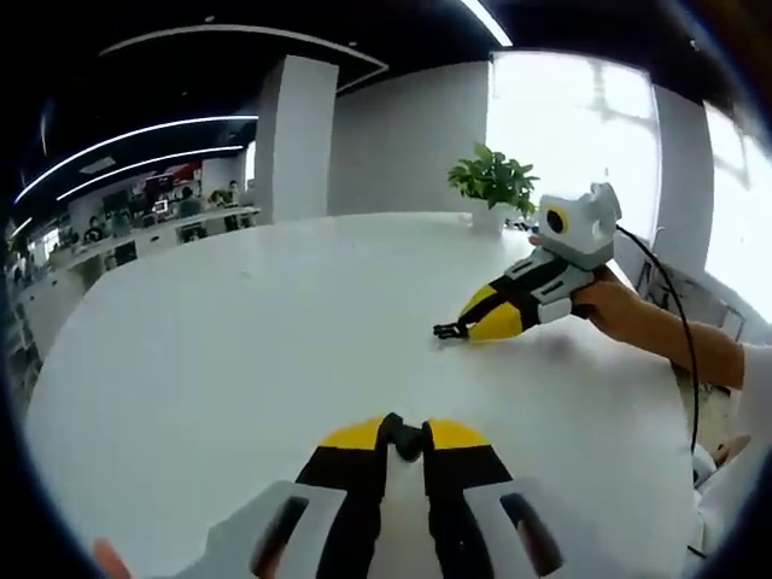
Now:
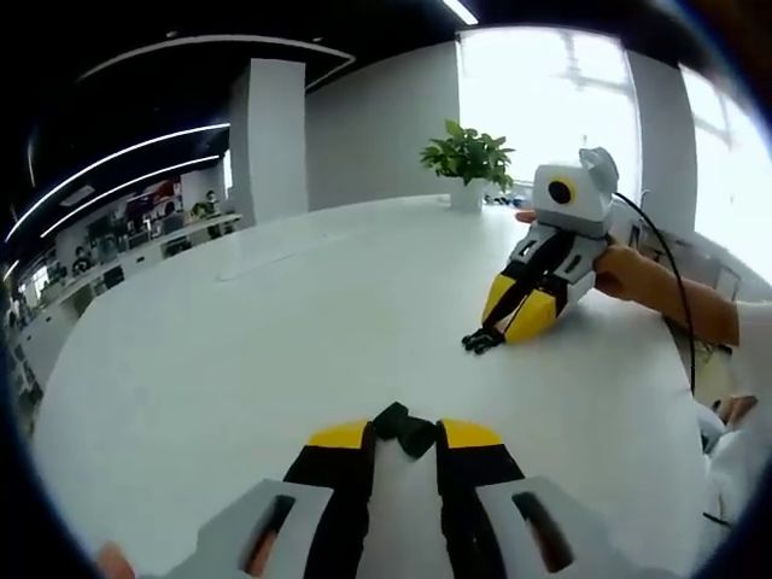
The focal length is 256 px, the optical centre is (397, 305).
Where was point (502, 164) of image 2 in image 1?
[526, 191]
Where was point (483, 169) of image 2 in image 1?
[507, 194]
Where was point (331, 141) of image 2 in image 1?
[356, 147]
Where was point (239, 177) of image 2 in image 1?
[262, 171]
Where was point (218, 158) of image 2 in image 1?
[242, 149]
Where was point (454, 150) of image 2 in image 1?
[481, 172]
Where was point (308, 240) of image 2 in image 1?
[333, 246]
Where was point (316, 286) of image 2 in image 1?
[346, 296]
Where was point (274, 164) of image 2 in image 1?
[298, 163]
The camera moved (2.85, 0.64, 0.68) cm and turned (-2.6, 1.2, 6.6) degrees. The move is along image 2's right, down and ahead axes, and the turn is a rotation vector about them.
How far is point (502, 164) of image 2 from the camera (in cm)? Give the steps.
Match in image 1: (526, 191)
Lens distortion: too large to triangulate
Depth by eye ≈ 83.8 cm
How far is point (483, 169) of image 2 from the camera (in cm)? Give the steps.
Match in image 1: (507, 194)
Lens distortion: too large to triangulate
Depth by eye ≈ 81.4 cm
